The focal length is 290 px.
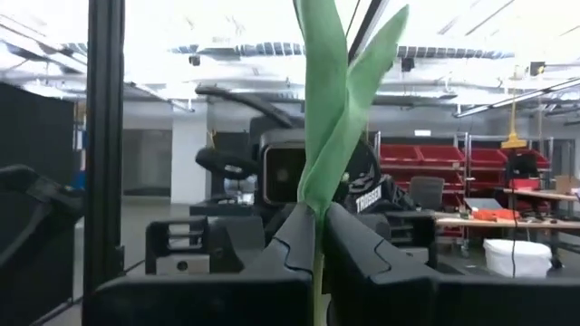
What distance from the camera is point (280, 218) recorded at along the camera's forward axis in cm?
19.6

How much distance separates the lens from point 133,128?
182.79 inches

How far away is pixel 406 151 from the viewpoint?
169.17 inches

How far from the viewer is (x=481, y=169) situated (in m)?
4.079

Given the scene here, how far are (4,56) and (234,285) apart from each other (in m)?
5.429

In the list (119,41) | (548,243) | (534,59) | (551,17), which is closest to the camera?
(119,41)

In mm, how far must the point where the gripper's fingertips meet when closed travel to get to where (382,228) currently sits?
84

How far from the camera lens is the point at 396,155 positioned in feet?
14.008

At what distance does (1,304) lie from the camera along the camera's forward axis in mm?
1881

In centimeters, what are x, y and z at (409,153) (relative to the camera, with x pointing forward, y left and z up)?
(426.6, -171.4, 16.2)

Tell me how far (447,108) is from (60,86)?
19.288ft

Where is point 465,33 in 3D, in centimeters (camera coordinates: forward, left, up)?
(386.9, -231.5, 175.5)

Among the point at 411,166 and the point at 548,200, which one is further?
the point at 411,166

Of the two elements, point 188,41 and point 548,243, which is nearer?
point 548,243

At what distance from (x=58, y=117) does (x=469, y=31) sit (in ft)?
15.403

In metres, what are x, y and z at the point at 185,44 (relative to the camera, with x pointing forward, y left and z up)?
(4.148, 1.514, 1.706)

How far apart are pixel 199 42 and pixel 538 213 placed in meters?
4.606

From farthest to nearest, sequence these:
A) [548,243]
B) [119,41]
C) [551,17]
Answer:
[551,17], [548,243], [119,41]

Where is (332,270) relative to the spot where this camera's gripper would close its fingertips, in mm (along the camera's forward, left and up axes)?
(-25, -1, -12)

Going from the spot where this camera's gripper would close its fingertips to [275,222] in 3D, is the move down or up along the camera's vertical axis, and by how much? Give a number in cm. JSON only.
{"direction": "down", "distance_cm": 2.0}

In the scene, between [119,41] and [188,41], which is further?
[188,41]

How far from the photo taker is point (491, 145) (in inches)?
169.51

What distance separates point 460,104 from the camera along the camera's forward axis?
461.8 centimetres

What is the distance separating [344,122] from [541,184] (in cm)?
474.7

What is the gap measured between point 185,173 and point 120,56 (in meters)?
4.508

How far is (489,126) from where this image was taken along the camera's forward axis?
452.2cm

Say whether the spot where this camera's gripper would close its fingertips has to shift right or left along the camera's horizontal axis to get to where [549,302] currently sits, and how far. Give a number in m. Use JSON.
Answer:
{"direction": "right", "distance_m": 0.021}
